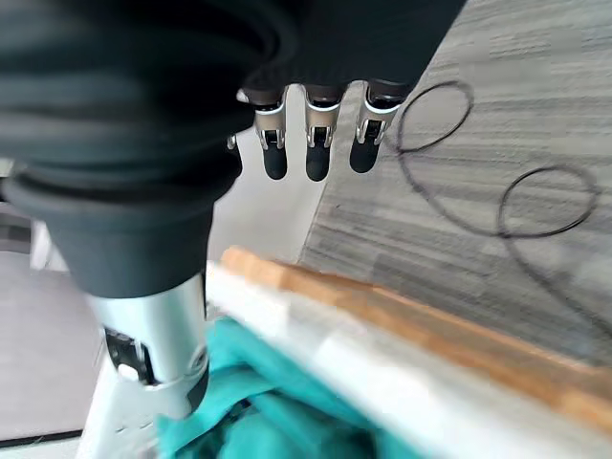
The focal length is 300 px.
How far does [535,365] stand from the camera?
110mm

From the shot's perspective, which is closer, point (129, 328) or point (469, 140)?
point (129, 328)

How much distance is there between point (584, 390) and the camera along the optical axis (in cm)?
10.5

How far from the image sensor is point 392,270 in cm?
66.5

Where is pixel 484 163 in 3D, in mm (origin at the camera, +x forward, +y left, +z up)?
(584, -372, 153)

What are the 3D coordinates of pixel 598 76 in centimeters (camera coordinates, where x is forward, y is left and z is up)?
(48.8, -50.9, 27.6)

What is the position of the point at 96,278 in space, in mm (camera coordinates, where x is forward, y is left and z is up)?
(63, 40, -7)

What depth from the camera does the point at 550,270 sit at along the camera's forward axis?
47.8 cm

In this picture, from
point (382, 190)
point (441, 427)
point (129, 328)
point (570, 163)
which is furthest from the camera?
point (382, 190)

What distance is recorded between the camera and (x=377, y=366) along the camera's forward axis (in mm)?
111

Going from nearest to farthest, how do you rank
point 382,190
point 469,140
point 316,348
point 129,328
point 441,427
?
point 129,328, point 441,427, point 316,348, point 469,140, point 382,190

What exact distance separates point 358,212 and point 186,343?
0.72 metres

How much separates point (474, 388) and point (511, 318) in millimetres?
522

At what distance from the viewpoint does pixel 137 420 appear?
0.22 m

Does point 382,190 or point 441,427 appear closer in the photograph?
point 441,427

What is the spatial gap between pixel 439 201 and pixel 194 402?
0.65m

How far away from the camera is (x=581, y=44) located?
20.16 inches

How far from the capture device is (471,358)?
0.369 ft

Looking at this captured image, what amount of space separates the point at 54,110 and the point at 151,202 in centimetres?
1.9

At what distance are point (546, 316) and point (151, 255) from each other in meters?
0.60

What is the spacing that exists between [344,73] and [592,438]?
13.8cm

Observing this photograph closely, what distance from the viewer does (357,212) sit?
0.76 metres
